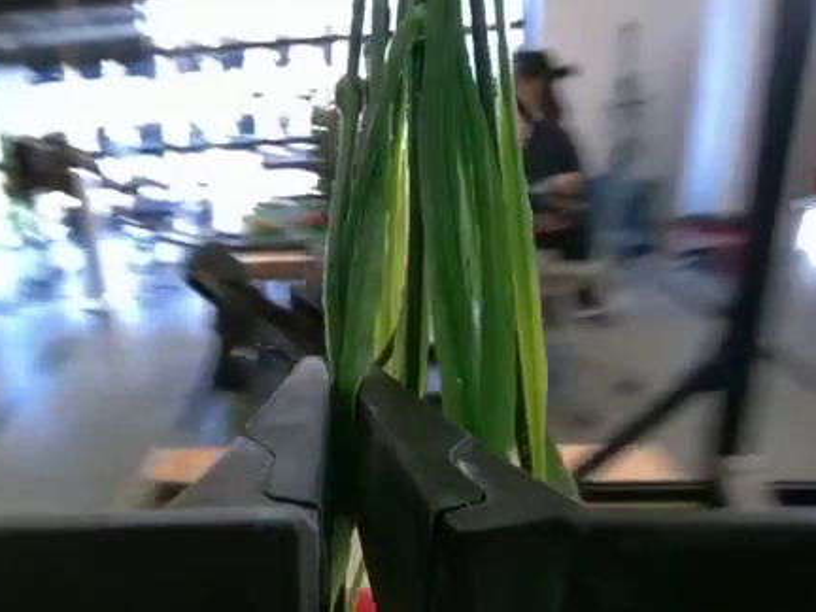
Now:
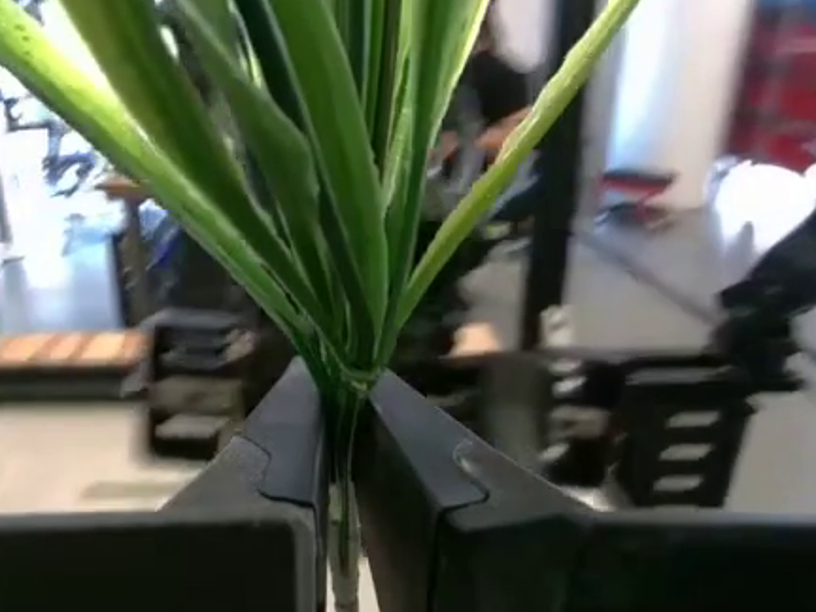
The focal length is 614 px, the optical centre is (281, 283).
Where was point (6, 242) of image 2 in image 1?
[97, 295]
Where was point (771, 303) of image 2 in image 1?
out of view
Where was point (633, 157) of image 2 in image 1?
[708, 201]
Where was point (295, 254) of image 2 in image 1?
moved
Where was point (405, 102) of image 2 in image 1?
moved
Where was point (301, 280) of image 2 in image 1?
moved
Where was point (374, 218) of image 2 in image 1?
moved
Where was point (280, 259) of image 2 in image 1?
moved
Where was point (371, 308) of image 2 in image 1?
moved
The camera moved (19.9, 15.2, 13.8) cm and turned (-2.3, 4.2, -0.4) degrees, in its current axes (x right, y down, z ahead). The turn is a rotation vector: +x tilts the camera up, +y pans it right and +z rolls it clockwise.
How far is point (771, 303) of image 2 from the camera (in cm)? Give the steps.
Match in image 1: out of view, so can't triangulate
Depth by eye ~ 62.6 cm
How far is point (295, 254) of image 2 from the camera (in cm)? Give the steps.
Match in image 1: it moved, so can't triangulate
Depth by eye ~ 8.6 cm
